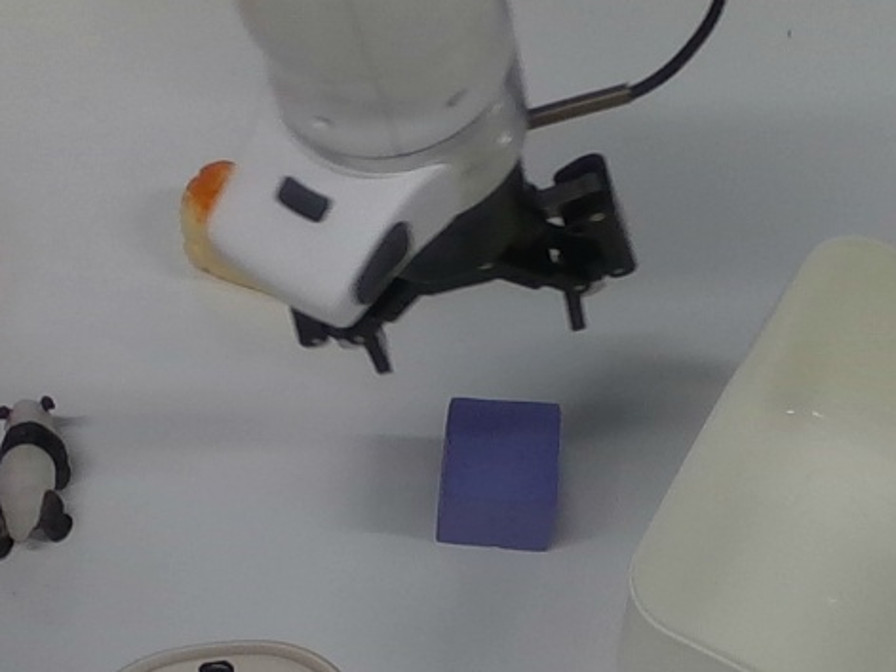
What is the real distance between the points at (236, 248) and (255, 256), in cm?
0.8
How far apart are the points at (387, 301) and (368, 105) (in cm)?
16.9
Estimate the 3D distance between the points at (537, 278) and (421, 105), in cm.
17.2
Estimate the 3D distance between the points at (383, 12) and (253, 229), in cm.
11.2
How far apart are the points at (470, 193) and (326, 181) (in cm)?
5.6
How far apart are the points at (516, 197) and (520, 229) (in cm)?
3.4
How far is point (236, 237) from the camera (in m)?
0.605
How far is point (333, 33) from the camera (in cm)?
51.9
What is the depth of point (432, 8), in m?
0.520
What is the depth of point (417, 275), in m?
0.672
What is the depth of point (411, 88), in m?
0.554
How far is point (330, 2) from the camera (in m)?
0.506
